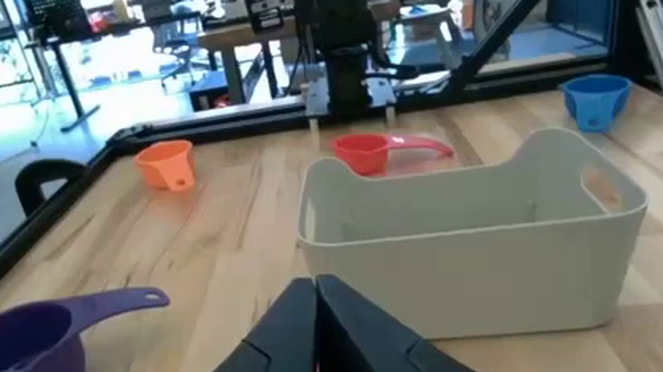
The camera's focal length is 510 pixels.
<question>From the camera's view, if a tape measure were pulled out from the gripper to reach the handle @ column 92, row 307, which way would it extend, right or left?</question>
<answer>left</answer>
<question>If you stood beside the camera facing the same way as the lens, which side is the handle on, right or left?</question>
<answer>left</answer>
